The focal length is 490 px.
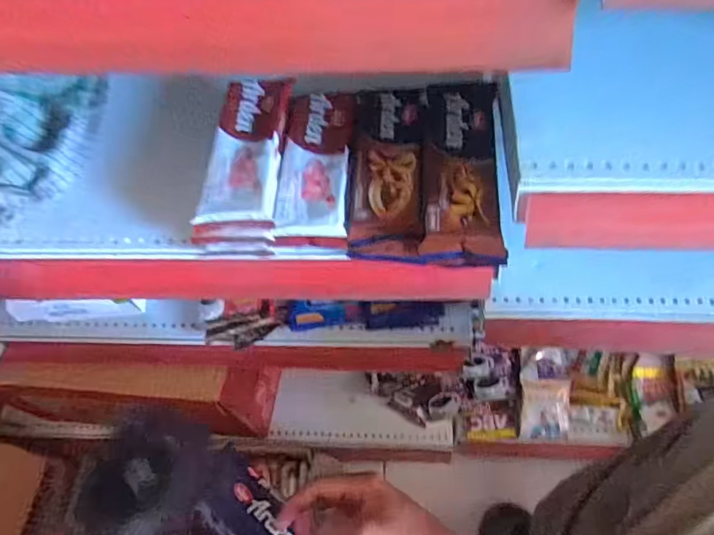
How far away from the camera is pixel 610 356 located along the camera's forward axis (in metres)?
0.81

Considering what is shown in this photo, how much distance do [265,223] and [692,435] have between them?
0.38 meters

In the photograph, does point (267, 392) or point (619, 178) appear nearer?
point (619, 178)

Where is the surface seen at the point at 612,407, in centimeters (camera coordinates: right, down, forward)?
(41.7, 22.9, 76.9)

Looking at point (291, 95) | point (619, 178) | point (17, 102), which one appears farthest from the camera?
point (17, 102)

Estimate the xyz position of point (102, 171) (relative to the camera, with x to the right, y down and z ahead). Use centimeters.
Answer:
(-24.7, -9.4, 50.7)

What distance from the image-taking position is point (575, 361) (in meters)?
0.81

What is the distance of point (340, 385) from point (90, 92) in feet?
1.89

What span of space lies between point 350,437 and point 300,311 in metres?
0.38

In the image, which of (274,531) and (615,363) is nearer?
(274,531)

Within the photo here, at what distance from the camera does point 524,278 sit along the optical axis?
20.20 inches

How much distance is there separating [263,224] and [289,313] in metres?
0.22

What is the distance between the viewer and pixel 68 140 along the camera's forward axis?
511 millimetres

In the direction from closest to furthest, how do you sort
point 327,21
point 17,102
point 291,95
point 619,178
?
1. point 327,21
2. point 619,178
3. point 291,95
4. point 17,102

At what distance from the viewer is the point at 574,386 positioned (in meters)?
0.79

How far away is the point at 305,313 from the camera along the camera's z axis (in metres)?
0.60

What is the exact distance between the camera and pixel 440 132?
1.383 ft

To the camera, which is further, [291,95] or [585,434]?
[585,434]

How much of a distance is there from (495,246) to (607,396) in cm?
55.8

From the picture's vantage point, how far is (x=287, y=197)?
419 mm

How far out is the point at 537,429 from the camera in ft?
2.60

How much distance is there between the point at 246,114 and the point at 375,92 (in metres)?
0.12

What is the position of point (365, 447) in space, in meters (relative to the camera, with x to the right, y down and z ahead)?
(0.017, 0.319, 0.871)
